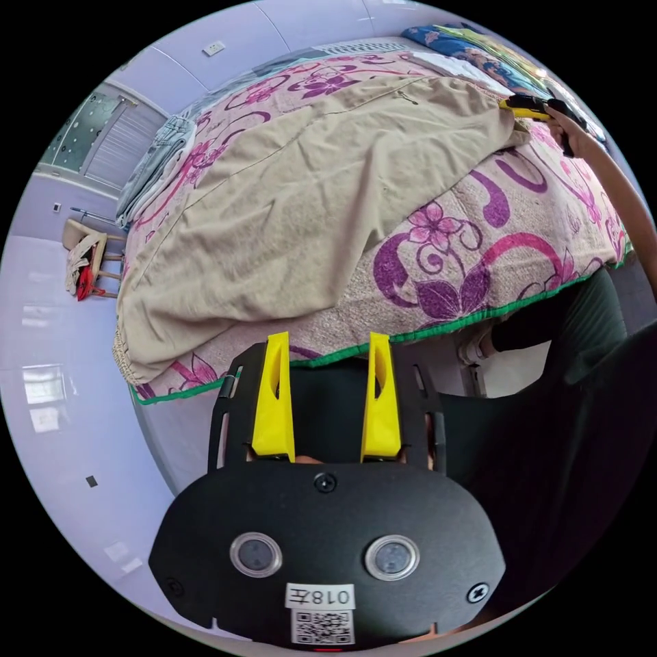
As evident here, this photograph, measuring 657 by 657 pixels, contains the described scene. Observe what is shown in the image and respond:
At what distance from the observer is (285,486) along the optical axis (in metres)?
0.04

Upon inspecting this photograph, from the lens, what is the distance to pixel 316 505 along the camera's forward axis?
41 mm

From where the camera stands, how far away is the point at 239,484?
0.04 meters

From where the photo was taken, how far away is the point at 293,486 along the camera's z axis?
1.78 inches

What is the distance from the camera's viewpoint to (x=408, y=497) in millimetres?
41

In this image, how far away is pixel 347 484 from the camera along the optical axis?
0.05 meters

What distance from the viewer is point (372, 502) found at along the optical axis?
0.135 feet
